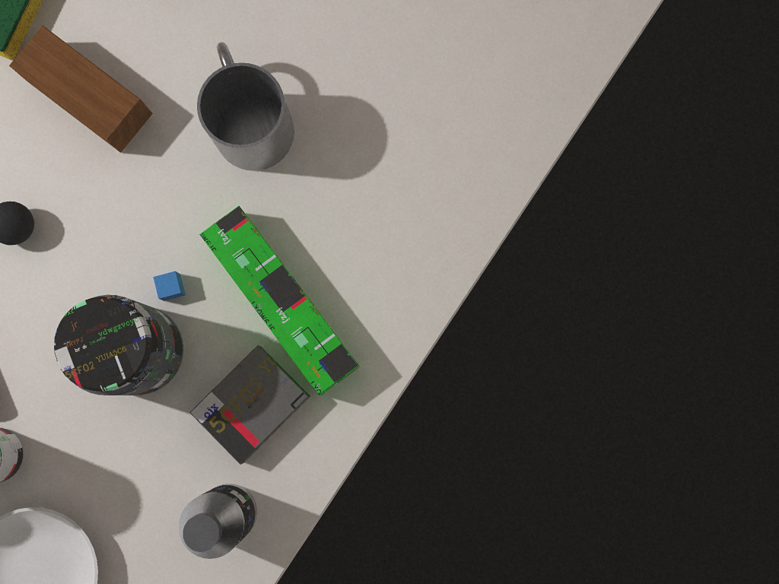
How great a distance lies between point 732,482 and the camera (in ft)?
5.730

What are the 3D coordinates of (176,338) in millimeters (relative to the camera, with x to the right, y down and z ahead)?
(-202, 44, 881)

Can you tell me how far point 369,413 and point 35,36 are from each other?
489 millimetres

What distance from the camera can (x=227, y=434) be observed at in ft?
2.884

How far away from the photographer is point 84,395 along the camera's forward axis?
909 millimetres

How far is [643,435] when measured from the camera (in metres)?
1.756

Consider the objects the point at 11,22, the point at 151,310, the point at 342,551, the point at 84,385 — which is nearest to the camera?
the point at 84,385

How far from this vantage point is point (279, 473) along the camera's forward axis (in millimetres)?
901

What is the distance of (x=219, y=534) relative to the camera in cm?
76.6

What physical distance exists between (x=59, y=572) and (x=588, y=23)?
2.472 feet

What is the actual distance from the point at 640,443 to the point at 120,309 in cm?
122.3

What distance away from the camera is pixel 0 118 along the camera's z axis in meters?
0.939

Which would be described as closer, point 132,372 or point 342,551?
point 132,372

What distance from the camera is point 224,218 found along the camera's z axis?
88.9 centimetres

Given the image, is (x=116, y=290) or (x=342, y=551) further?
(x=342, y=551)

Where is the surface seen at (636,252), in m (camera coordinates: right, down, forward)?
(0.477, -0.077, 1.794)

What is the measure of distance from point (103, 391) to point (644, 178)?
4.236ft
